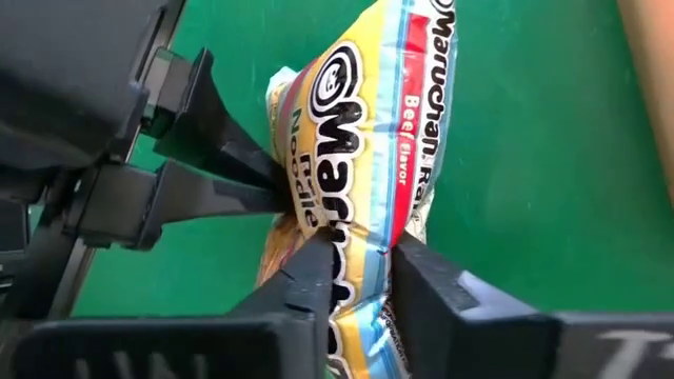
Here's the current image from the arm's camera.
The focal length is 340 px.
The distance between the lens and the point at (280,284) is 6.9 centimeters.
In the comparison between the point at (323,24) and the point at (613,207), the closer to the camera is the point at (613,207).
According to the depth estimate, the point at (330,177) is 9.2 centimeters from the camera.
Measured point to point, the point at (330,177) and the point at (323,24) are 12.8 centimeters apart.
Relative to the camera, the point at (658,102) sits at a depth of 11.4 centimeters.
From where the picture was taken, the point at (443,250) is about 14.8 centimeters away.
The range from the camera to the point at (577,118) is 12.8 centimeters.
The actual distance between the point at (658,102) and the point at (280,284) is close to 13.7 centimeters.
